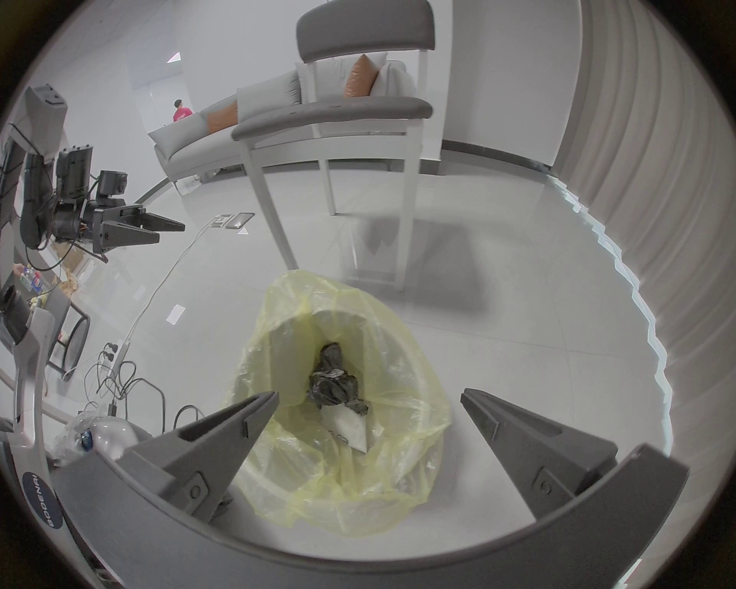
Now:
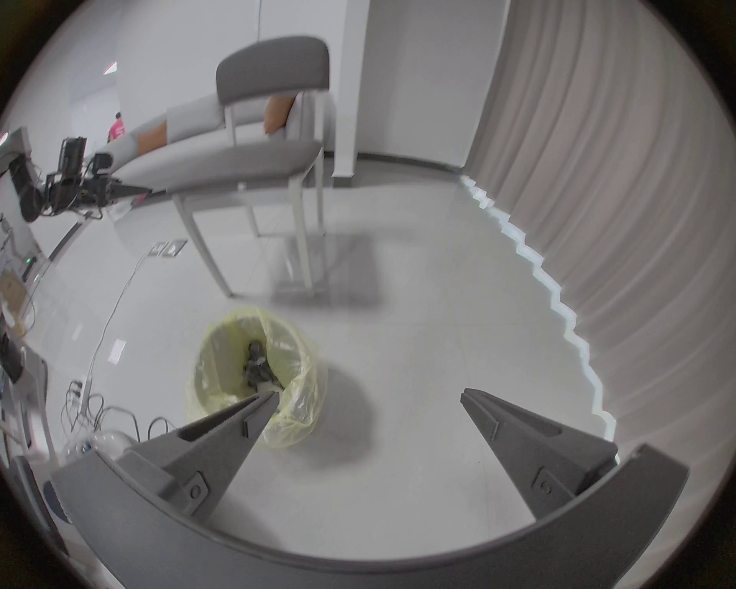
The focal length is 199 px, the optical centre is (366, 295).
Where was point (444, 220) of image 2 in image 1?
[542, 221]
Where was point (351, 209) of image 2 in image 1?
[440, 197]
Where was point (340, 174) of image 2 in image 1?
[428, 157]
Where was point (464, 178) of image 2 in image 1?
[553, 179]
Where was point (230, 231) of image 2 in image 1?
[303, 208]
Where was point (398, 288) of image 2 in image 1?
[502, 294]
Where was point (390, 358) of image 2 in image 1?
[493, 384]
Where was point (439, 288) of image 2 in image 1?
[546, 301]
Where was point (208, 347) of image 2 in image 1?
[264, 346]
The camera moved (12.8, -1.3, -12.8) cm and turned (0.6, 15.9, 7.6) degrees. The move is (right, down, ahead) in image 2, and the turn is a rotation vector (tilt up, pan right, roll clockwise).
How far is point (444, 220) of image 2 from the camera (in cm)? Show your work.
Match in image 1: (542, 221)
Lens distortion: too large to triangulate
Depth by eye: about 113.5 cm
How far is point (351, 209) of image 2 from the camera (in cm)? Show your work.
Match in image 1: (440, 197)
Lens distortion: too large to triangulate
Depth by eye: about 108.8 cm
